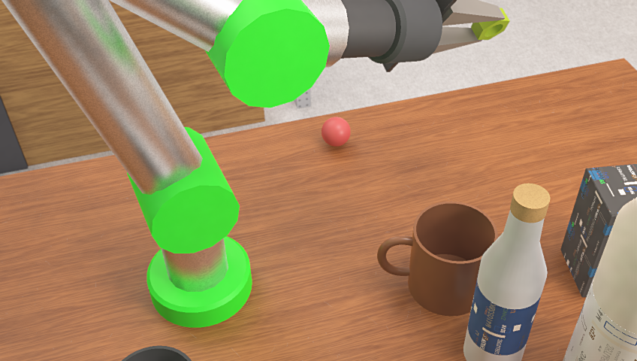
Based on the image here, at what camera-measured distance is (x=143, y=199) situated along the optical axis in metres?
0.708

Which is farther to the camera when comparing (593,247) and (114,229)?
(114,229)

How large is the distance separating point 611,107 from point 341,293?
51.4 centimetres

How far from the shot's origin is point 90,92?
59.3 centimetres

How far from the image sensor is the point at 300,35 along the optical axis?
1.851ft

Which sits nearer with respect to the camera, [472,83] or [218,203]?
[218,203]

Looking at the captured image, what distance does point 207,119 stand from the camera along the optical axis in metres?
2.311

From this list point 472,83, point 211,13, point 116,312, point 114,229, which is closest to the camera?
point 211,13

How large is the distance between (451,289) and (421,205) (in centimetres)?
17.5

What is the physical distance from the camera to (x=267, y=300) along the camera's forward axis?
0.834 m

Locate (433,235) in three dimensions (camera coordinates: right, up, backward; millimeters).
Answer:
(131, -63, -846)

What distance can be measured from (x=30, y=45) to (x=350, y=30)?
1593 mm

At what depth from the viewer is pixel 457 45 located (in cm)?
76.6

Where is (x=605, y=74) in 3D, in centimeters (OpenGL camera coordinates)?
(43.5, 16.1, -112.7)

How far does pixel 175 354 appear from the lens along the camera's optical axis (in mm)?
666

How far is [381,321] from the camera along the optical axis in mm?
811

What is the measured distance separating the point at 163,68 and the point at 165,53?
0.048 meters
